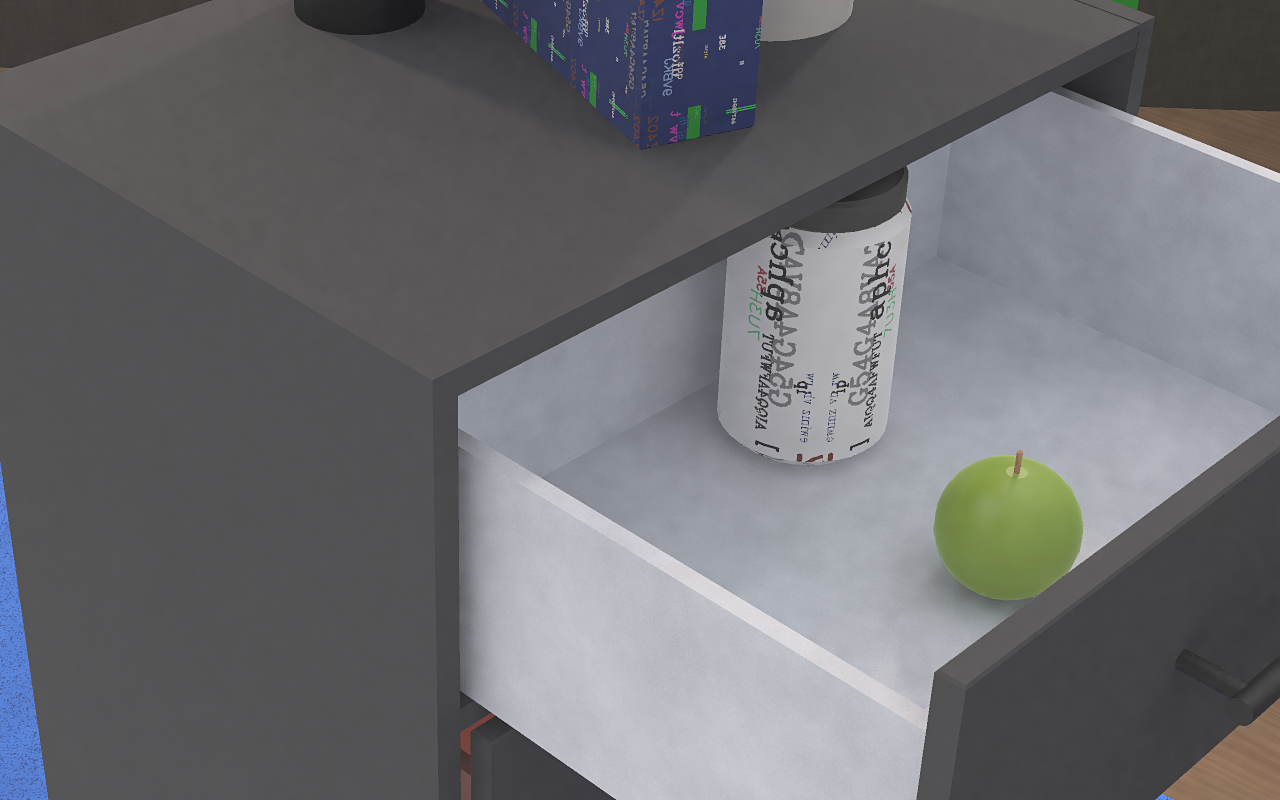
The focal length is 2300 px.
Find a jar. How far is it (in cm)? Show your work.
Pixel: (816, 329)
Opposite edges: (724, 300), (898, 321)
Apparent size = √((898 - 724)² + (321 - 300)²) = 175 px
True size ≈ 7.7 cm
Distance from the camera = focal length × true size / apparent size = 2300 × 7.7 / 175 = 101.2 cm
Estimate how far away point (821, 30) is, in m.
1.051
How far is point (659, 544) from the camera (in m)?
0.983
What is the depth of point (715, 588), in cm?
77.6
